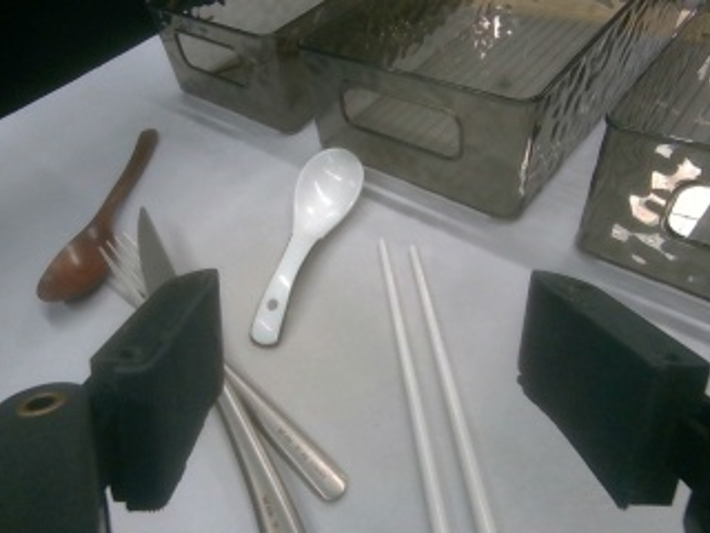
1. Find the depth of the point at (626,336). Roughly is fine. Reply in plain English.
Along the camera's viewing axis, the point at (626,336) is 76 mm out.
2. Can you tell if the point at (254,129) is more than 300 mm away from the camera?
yes
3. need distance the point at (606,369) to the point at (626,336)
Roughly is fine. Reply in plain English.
The point at (606,369) and the point at (626,336) are 6 mm apart.
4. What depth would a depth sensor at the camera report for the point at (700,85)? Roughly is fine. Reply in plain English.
Seen from the camera, the point at (700,85) lies at a depth of 336 mm.
